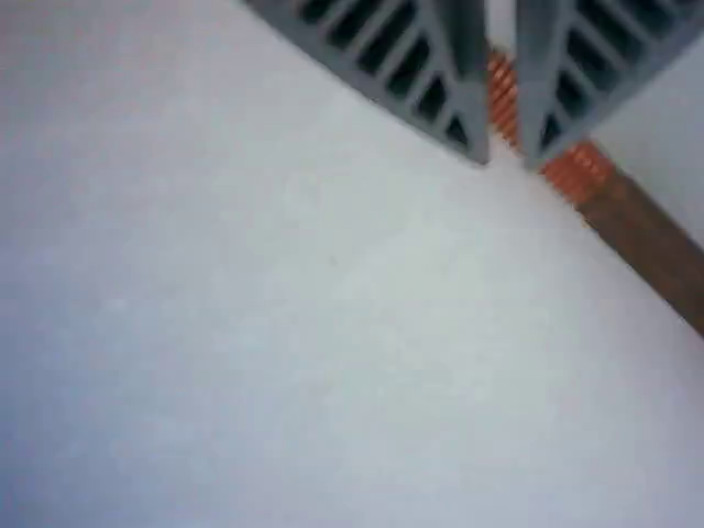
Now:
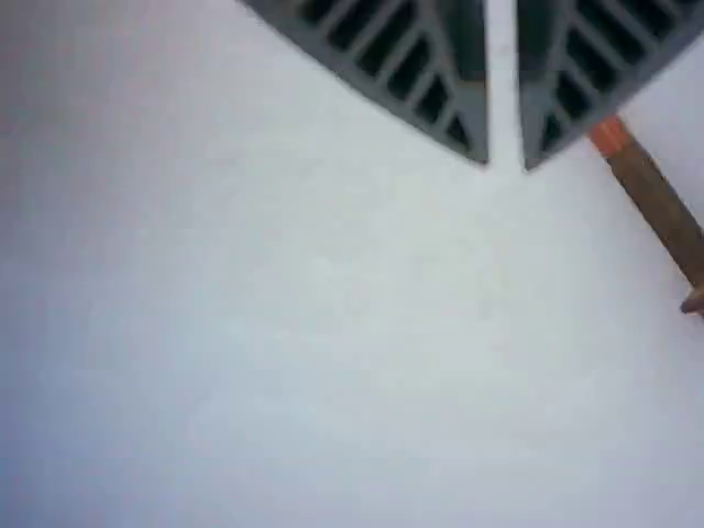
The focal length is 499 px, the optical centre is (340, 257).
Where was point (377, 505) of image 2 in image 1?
out of view
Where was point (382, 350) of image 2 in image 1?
[481, 335]
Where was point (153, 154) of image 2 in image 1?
[89, 139]
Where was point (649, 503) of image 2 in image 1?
out of view
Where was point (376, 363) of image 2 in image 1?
[479, 357]
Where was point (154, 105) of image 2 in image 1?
[84, 82]
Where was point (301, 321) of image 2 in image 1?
[345, 318]
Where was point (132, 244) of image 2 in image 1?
[73, 261]
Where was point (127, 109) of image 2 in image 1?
[49, 95]
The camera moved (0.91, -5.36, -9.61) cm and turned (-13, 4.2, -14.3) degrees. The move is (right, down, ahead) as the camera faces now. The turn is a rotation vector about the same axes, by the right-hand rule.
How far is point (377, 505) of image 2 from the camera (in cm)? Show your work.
Match in image 1: out of view, so can't triangulate
Depth by eye: about 26.7 cm
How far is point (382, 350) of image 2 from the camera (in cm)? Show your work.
Match in image 1: (481, 335)
Lens distortion: small
Without the rotation = (481, 335) rotated by (13, -4.2, 14.3) degrees = (432, 249)
Disparity in y = 249 - 350 = -101 px
Pixels from centre = 249 - 257 = -8 px
Depth = (focal length * move down - pixels from centre * move ahead) / disparity = (499 * (-5.36) - (-8) * (-9.61)) / (-101) = (-2674.64 - 76.88) / (-101) = -2751.52 / (-101) = 27.2 cm
